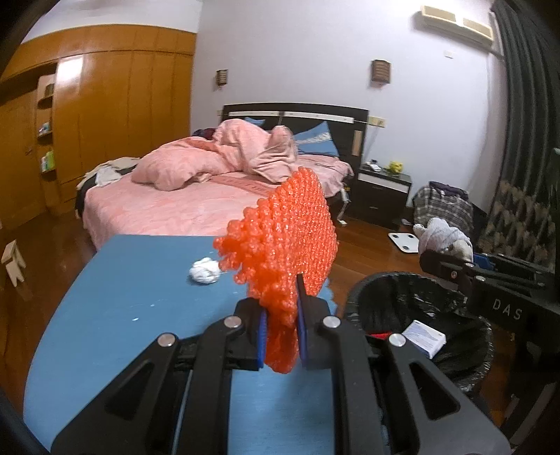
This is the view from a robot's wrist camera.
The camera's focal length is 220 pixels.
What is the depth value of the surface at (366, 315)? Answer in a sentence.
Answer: The surface at (366, 315) sits 0.40m from the camera.
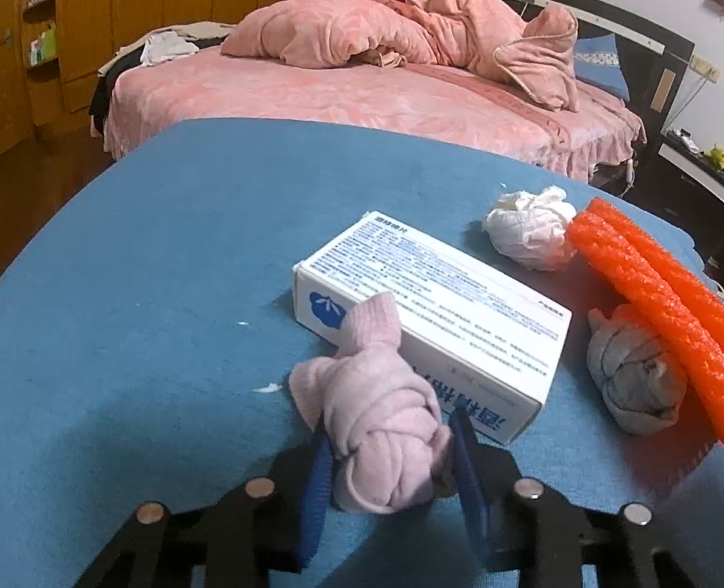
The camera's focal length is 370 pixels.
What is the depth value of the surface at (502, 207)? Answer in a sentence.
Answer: The surface at (502, 207) sits 0.20m from the camera.
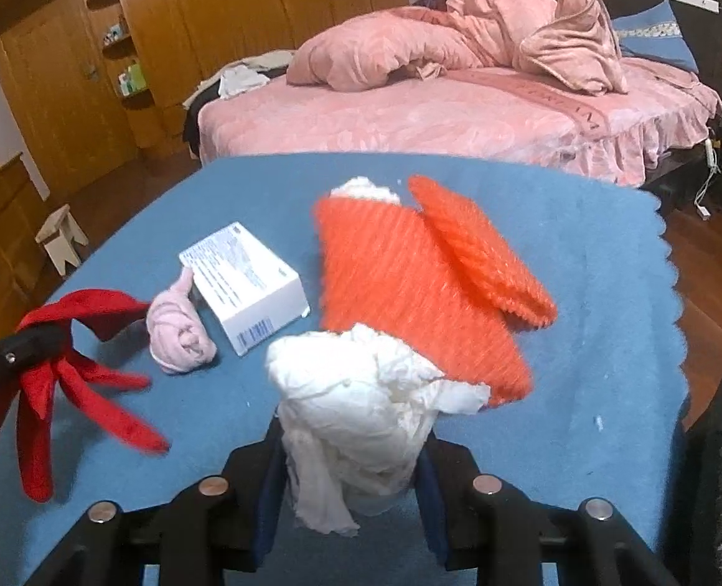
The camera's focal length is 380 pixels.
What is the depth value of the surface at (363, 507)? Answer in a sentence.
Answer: The surface at (363, 507) sits 0.09m from the camera.
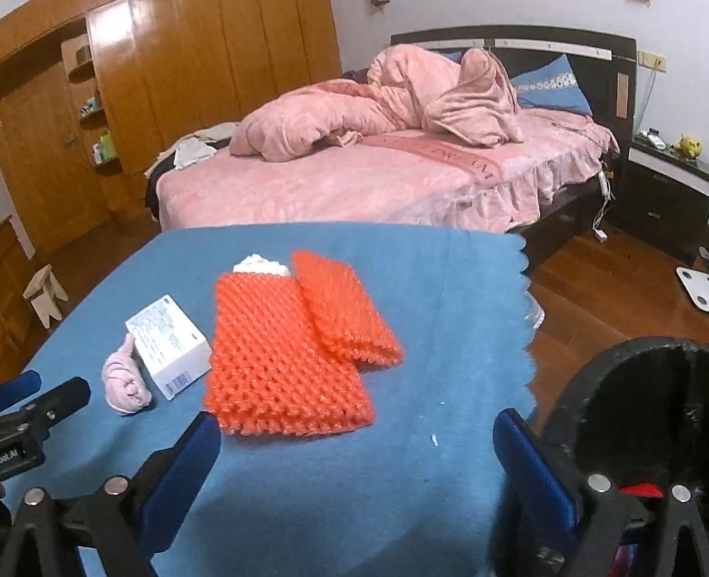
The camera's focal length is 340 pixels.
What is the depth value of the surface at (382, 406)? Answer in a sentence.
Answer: The surface at (382, 406) sits 0.21m from the camera.
